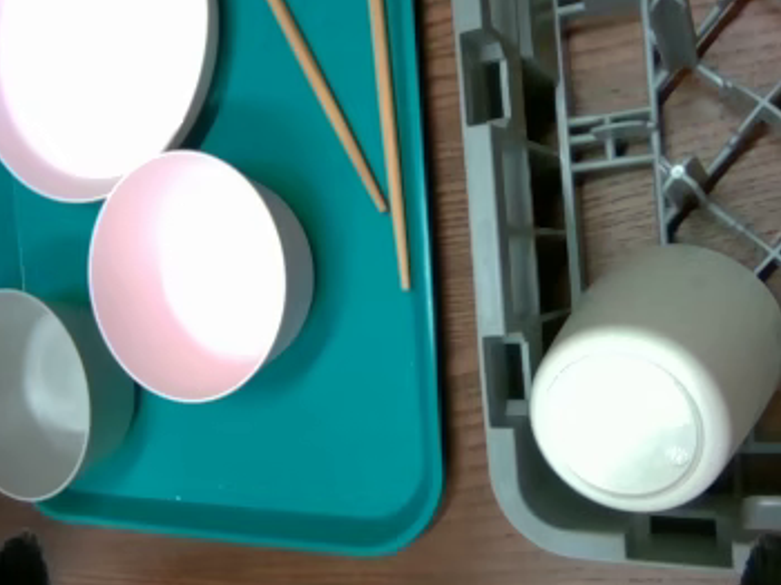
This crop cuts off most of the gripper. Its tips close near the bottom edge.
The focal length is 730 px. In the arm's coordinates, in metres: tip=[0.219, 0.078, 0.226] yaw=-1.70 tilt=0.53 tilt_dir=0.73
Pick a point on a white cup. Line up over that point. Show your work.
White cup: pixel (661, 365)
Going straight down, the gripper lands at: (568, 396)
Offset right in the picture ≈ 0.025 m
Offset up in the picture ≈ 0.010 m
Picture right, in the arm's axes = (cos(yaw), sin(yaw)) = (cos(-1.70), sin(-1.70)) = (-0.129, -0.992)
Picture up, in the arm's axes = (-sin(yaw), cos(yaw)) = (0.992, -0.129)
Move = offset right × picture right + offset up × picture up = 0.025 × (-0.129, -0.992) + 0.010 × (0.992, -0.129) = (0.007, -0.026) m
Goal = tip + move = (0.219, 0.078) + (0.007, -0.026) = (0.226, 0.052) m
Length of the move = √(0.007² + (-0.026)²) = 0.027 m
Lined up to begin with (within 0.02 m)? 0.027 ≥ 0.02, so no
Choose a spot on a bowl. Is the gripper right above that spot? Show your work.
Bowl: pixel (201, 257)
Going straight down, the gripper lands at: (568, 396)
Offset right in the picture ≈ -0.213 m
Offset up in the picture ≈ 0.035 m
Picture right, in the arm's axes = (cos(yaw), sin(yaw)) = (cos(-1.70), sin(-1.70)) = (-0.129, -0.992)
Picture up, in the arm's axes = (-sin(yaw), cos(yaw)) = (0.992, -0.129)
Move = offset right × picture right + offset up × picture up = -0.213 × (-0.129, -0.992) + 0.035 × (0.992, -0.129) = (0.062, 0.207) m
Goal = tip + move = (0.219, 0.078) + (0.062, 0.207) = (0.281, 0.285) m
Length of the move = √(0.062² + 0.207²) = 0.216 m
Lined up (within 0.02 m)? 0.216 ≥ 0.02, so no
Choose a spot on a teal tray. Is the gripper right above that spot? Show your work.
Teal tray: pixel (295, 465)
Going straight down, the gripper lands at: (568, 396)
Offset right in the picture ≈ -0.162 m
Offset up in the picture ≈ -0.073 m
Picture right, in the arm's axes = (cos(yaw), sin(yaw)) = (cos(-1.70), sin(-1.70)) = (-0.129, -0.992)
Picture up, in the arm's axes = (-sin(yaw), cos(yaw)) = (0.992, -0.129)
Move = offset right × picture right + offset up × picture up = -0.162 × (-0.129, -0.992) + (-0.073) × (0.992, -0.129) = (-0.052, 0.170) m
Goal = tip + move = (0.219, 0.078) + (-0.052, 0.170) = (0.167, 0.248) m
Length of the move = √((-0.052)² + 0.170²) = 0.178 m
Lined up (within 0.02 m)? 0.178 ≥ 0.02, so no
